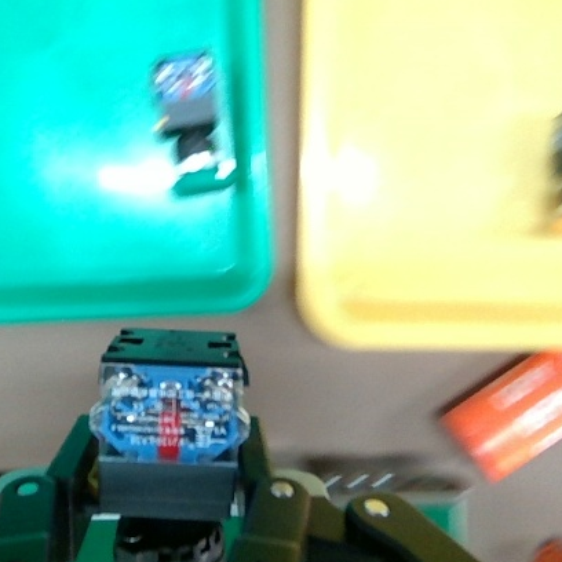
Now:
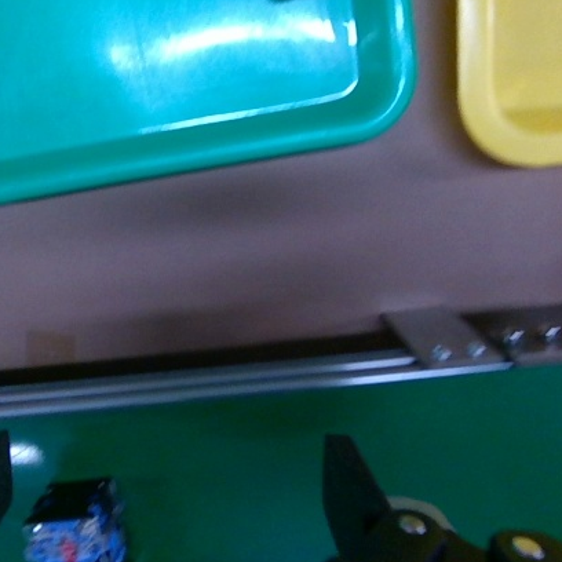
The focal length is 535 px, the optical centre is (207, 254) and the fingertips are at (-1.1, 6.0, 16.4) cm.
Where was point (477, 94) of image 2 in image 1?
[319, 284]
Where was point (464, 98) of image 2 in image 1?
[308, 289]
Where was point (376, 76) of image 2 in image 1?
[245, 264]
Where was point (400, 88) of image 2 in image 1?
[262, 275]
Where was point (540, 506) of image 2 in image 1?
out of view
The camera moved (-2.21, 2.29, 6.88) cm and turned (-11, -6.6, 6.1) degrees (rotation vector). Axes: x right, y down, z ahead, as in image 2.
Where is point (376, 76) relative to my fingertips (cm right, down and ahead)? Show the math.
Same point in image 1: (245, 264)
Lens distortion: small
Corrected for the turn = (245, 264) rotated by (11, 6.6, -6.1) degrees = (304, 152)
Parallax in y = 152 - 76 = 76 px
Pixels from centre = 152 - 254 = -102 px
Depth = (focal length * move down - pixels from centre * move ahead) / parallax = (535 * 2.29 - (-102) * 6.88) / 76 = (1225.15 - (-701.76)) / 76 = 1926.91 / 76 = 25.4 cm
Right of the camera = (x - centre x) * depth / focal length = (376 - 207) * 25.4 / 535 = 8.0 cm
Down from the camera = (y - centre y) * depth / focal length = (76 - 254) * 25.4 / 535 = -8.5 cm
Offset = (right, down, depth) - fingertips = (8.0, -8.5, 25.4) - (-1.1, 6.0, 16.4) = (9.1, -14.5, 9.0) cm
Between the fingers? no
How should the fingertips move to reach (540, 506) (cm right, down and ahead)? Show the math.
Same point in image 1: out of view, so can't triangulate
Depth by eye ~ 23.8 cm
Right of the camera ~ 15.0 cm
Down from the camera ~ 11.4 cm
Offset = (right, down, depth) - fingertips = (15.0, 11.4, 23.8) - (-1.1, 6.0, 16.4) = (16.1, 5.4, 7.4) cm
Between the fingers? no
